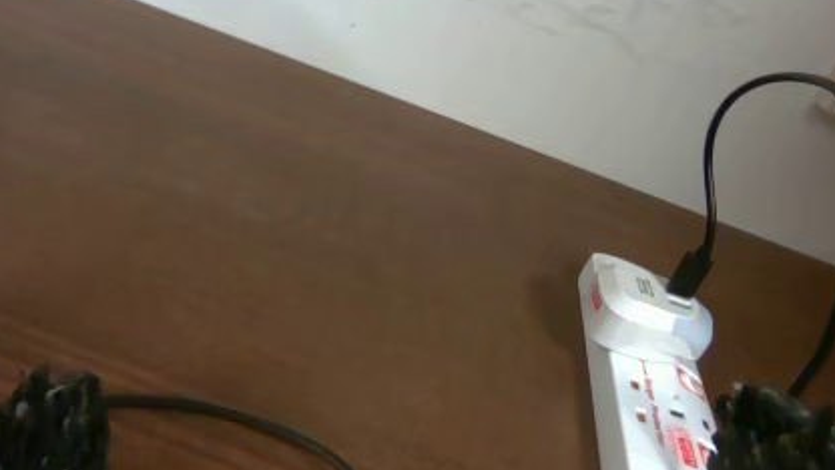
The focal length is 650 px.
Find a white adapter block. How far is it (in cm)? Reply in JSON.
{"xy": [655, 422], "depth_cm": 33.0}
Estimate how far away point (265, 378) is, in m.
0.304
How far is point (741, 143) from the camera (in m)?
0.613
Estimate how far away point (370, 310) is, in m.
0.368
